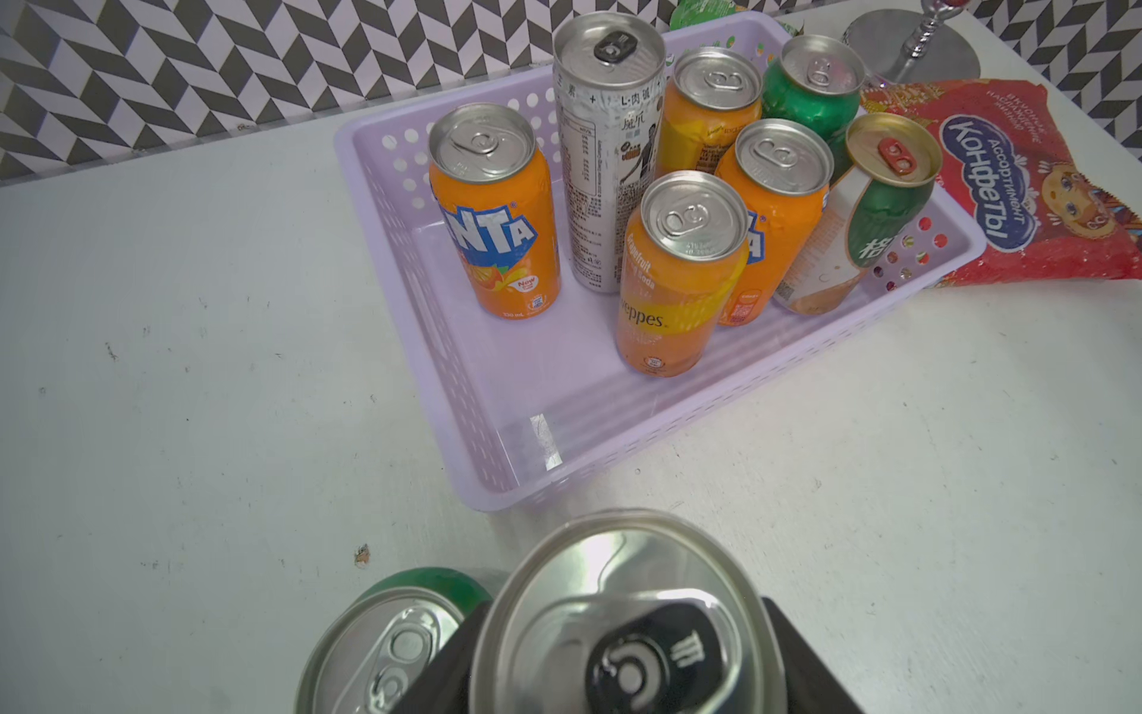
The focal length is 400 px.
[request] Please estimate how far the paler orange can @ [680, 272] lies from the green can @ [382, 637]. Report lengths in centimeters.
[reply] Roughly 18.0 centimeters
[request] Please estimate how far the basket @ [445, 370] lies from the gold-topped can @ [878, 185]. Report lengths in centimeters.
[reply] Roughly 25.7 centimeters
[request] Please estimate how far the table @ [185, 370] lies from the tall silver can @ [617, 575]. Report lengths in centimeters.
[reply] Roughly 35.4 centimeters
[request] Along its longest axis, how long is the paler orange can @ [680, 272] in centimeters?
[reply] Roughly 12.0 centimeters
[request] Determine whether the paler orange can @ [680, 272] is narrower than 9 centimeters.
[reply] Yes
